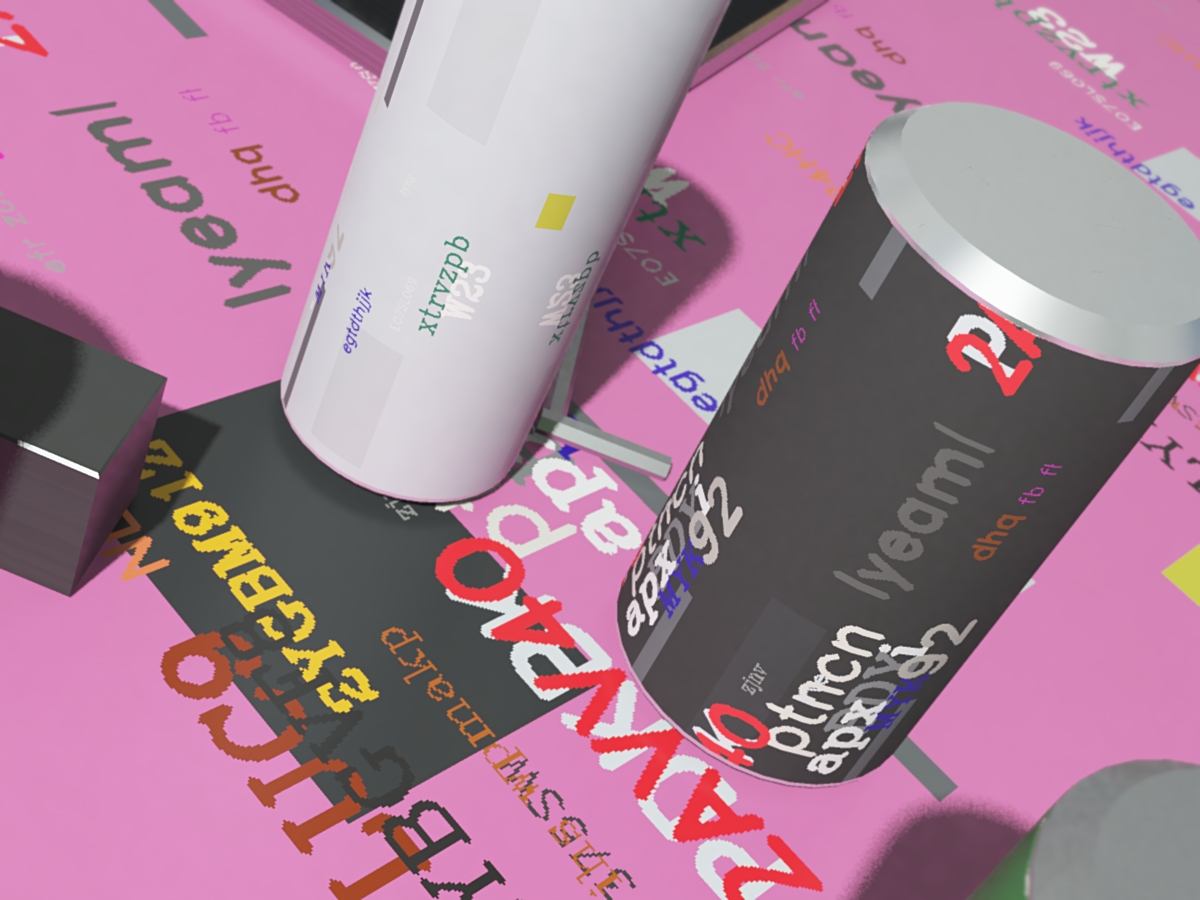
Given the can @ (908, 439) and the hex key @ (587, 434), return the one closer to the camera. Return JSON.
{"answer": "can"}
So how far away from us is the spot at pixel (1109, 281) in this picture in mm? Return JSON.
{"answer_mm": 271}
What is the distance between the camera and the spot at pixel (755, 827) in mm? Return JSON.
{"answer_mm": 328}
